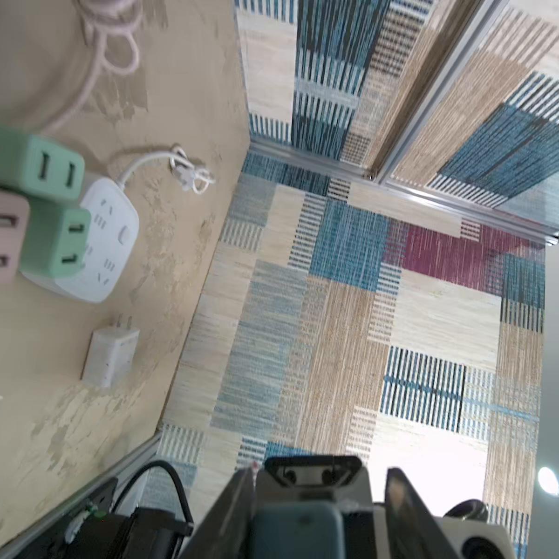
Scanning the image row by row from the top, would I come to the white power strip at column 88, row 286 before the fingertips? Yes.
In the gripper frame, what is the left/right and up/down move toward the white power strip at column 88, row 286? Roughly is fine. 0.21 meters left, 0.05 meters down.
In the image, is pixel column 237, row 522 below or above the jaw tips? Below.
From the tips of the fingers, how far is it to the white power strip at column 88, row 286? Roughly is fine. 0.29 meters.
